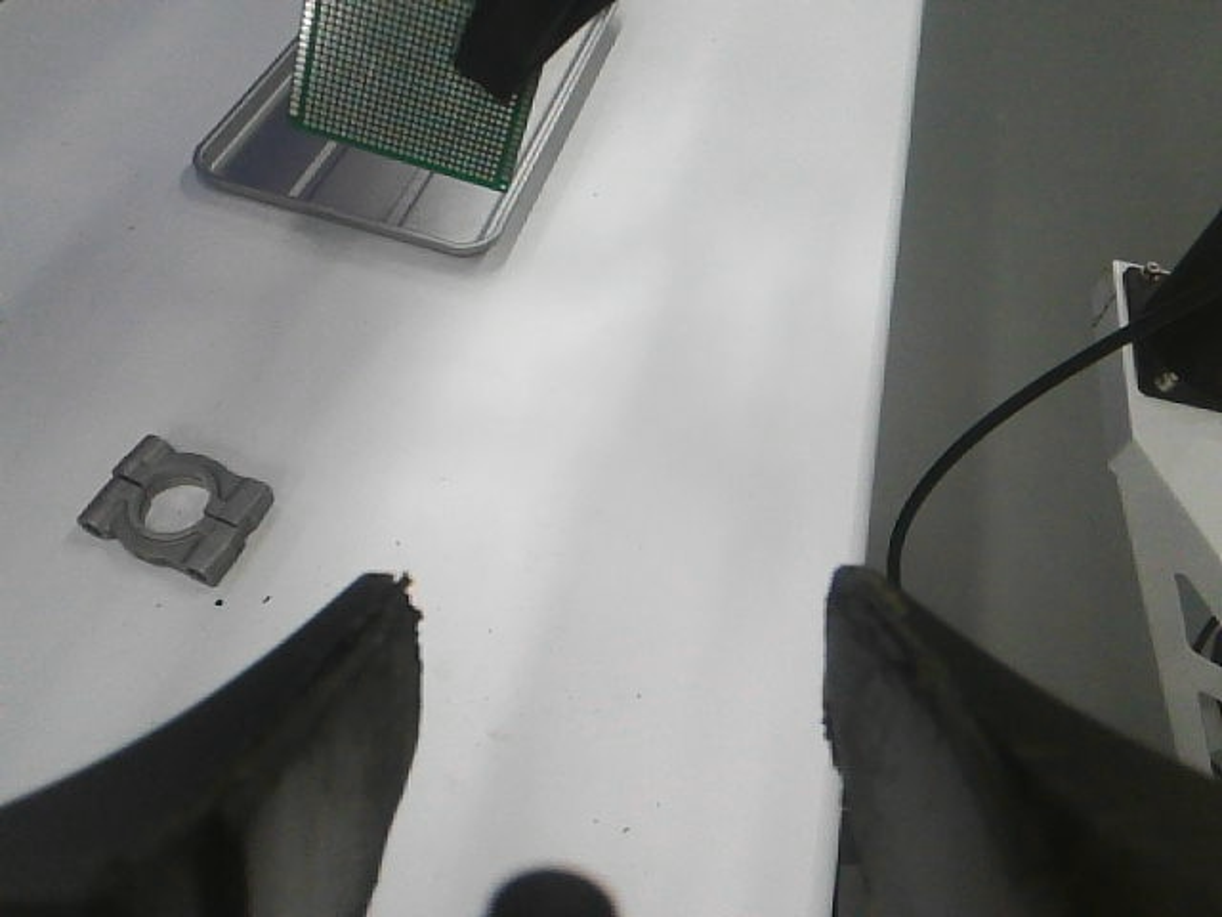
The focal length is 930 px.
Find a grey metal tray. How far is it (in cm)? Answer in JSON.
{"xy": [260, 157], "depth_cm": 44.4}
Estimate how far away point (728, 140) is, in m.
0.499
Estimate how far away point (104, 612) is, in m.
0.308
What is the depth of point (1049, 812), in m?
0.071
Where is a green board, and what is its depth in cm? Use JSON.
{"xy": [379, 86], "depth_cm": 32.5}
